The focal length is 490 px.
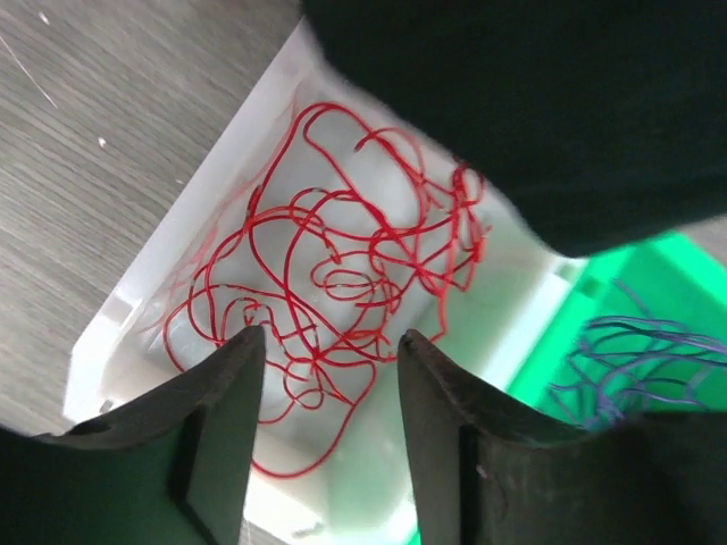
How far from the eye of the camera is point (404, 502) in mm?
157

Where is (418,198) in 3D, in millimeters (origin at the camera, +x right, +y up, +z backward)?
(25, 35, -233)

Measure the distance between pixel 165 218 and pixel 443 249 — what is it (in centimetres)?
12.5

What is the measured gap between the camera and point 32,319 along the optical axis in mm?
206

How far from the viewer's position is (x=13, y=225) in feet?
0.67

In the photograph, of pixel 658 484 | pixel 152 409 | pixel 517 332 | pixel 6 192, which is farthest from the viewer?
pixel 6 192

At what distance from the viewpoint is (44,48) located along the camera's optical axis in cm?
20.3

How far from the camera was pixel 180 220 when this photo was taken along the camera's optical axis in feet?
0.68

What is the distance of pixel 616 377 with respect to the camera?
250mm

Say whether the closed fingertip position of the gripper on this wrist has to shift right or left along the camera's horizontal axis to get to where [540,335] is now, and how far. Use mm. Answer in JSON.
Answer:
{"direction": "right", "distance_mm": 68}

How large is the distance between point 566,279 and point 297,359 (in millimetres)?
121

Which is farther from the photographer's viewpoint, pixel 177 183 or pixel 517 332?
pixel 177 183

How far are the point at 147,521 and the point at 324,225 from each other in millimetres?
175

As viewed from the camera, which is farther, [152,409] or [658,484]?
[152,409]

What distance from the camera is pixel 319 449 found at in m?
0.23

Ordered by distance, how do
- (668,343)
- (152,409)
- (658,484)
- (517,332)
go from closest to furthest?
(658,484) < (152,409) < (517,332) < (668,343)

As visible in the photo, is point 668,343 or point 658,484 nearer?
point 658,484

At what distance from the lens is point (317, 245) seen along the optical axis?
0.744ft

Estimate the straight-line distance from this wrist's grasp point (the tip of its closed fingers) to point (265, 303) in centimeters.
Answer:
8.2

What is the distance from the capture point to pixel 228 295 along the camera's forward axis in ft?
0.72

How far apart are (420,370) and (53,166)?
0.610 ft

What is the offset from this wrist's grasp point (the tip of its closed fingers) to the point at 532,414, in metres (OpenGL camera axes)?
(0.039, -0.004, 0.066)

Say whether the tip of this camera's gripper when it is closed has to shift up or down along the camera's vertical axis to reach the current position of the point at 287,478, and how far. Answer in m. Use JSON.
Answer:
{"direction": "down", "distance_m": 0.063}

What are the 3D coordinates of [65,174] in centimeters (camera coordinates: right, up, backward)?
(-13.0, 4.3, -20.6)

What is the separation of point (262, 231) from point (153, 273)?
0.05 m

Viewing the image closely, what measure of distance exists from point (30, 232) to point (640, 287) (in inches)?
10.01

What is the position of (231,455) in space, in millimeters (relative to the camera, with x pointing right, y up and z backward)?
(-29, -41, -107)
